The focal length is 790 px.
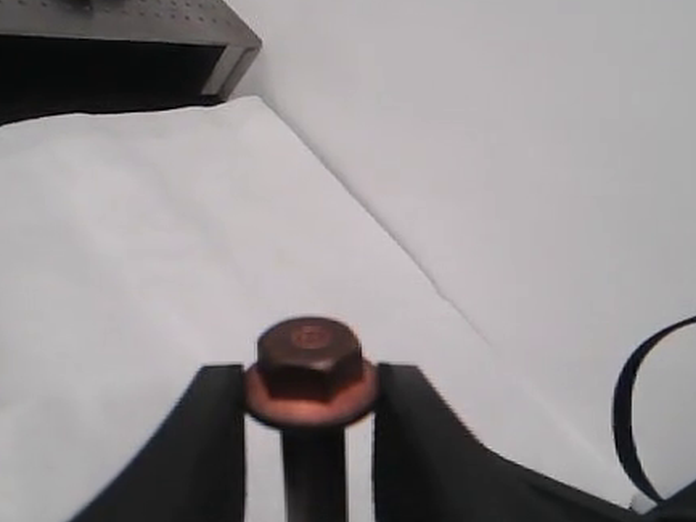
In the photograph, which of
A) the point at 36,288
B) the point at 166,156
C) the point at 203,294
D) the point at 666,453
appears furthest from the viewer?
the point at 666,453

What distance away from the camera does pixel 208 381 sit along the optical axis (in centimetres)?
10.8

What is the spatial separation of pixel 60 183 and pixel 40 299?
0.12 m

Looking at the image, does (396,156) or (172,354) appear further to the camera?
(396,156)

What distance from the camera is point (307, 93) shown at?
2.902ft

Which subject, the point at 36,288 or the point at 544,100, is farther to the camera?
the point at 544,100

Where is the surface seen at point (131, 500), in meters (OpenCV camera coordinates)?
(-0.022, 0.024, 0.080)

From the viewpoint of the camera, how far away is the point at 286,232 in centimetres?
75.0

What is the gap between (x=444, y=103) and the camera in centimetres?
80.6

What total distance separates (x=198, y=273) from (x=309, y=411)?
53.0cm

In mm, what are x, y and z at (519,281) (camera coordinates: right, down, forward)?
(172, 20, 816)

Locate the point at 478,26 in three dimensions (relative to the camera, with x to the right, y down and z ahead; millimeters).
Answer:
(126, -228, 768)

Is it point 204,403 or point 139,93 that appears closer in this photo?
point 204,403

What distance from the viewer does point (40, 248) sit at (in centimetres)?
53.9

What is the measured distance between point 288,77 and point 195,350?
0.43 m

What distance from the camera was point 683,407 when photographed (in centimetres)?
77.1

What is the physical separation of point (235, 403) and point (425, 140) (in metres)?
0.74

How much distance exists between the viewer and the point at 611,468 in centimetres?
81.9

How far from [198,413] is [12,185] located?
522mm

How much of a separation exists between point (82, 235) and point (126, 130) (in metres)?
0.16

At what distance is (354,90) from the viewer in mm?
855

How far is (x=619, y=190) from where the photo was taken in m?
0.74

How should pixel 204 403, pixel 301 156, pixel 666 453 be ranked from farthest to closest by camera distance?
pixel 301 156, pixel 666 453, pixel 204 403
